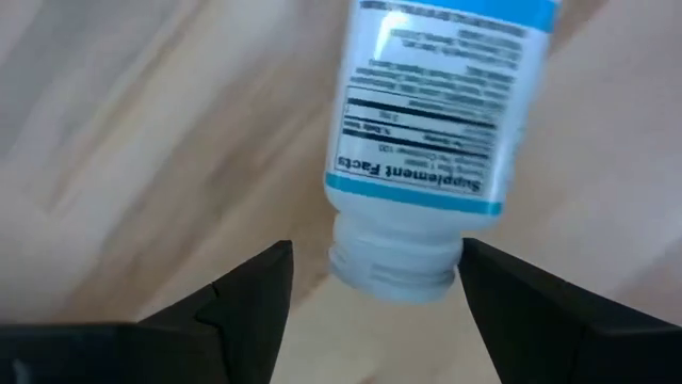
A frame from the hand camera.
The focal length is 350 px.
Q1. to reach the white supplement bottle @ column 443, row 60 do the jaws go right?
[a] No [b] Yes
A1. [b]

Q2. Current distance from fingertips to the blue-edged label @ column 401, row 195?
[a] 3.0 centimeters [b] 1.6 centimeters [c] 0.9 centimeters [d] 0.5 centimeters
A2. [a]

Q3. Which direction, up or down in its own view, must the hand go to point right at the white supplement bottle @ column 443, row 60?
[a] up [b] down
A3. [a]

